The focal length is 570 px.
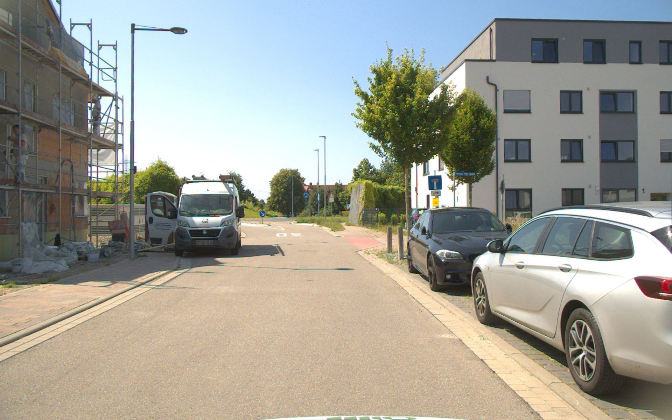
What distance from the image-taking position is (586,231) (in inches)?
199

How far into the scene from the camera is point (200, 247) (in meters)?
18.1

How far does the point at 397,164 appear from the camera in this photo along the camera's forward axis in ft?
58.9

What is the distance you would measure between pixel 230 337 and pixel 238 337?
0.10m

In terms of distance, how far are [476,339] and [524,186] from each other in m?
29.2

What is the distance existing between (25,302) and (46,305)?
23.1 inches

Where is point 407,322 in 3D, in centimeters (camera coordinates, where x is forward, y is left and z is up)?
(765, -90, -150)

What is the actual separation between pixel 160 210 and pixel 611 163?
2749 centimetres

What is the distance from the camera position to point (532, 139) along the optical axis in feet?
112

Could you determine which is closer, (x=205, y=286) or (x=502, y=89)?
(x=205, y=286)

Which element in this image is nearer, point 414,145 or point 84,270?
point 84,270

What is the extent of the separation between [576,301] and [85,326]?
19.2 feet

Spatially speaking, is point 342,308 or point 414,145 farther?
point 414,145

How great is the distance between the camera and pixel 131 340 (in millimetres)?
6533

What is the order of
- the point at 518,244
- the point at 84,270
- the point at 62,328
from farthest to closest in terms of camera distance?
the point at 84,270, the point at 62,328, the point at 518,244

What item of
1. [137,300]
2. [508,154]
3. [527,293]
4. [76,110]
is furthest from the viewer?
[508,154]

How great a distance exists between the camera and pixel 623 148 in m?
37.0

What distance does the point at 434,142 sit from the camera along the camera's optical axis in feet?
57.8

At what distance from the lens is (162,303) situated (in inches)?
357

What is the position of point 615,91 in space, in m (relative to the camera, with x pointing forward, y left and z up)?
(34.71, -16.83, 6.74)

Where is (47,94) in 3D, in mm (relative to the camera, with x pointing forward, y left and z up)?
(19699, 10238, 3734)

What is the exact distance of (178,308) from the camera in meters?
8.66

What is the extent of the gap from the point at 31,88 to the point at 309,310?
14865 mm
